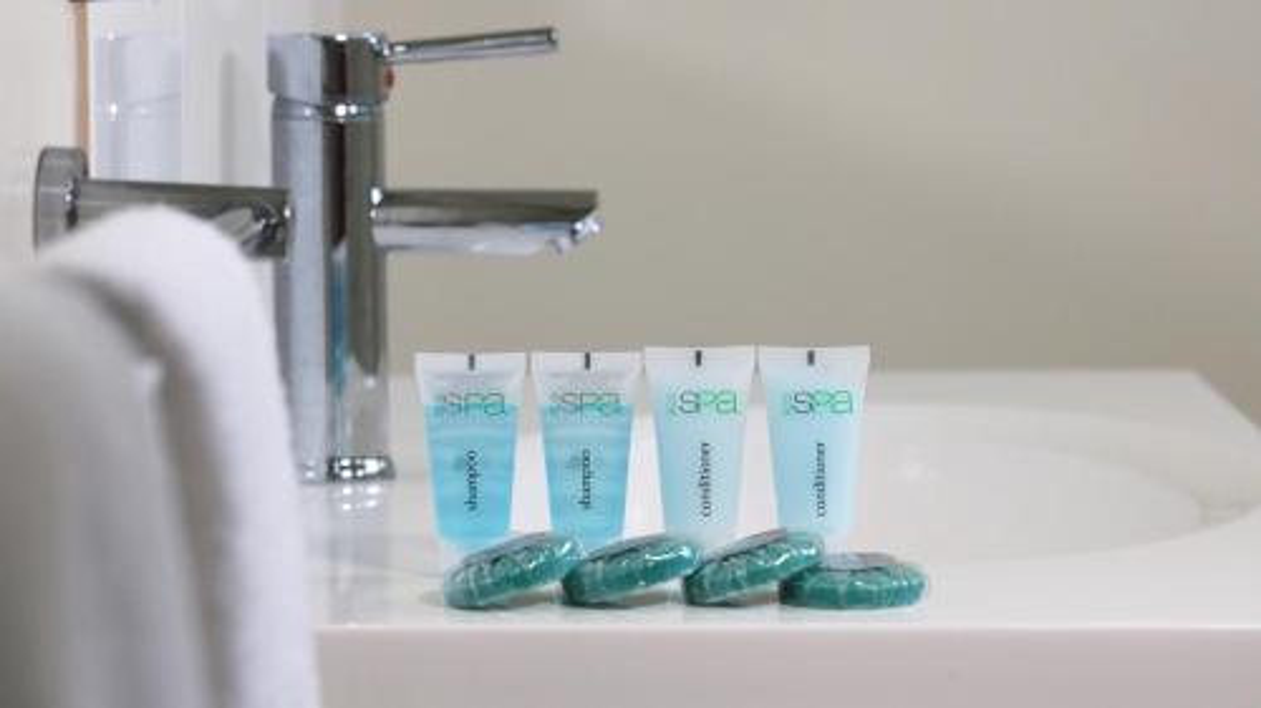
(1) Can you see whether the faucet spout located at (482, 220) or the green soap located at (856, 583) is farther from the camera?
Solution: the faucet spout
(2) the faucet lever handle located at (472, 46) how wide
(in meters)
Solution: 0.009 m
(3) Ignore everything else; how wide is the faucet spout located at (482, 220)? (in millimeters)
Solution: 25 mm
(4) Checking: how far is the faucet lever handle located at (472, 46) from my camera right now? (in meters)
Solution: 1.602 m
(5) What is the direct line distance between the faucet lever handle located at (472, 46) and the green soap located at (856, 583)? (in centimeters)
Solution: 41.6 cm
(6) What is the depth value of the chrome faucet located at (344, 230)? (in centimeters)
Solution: 156.0 cm
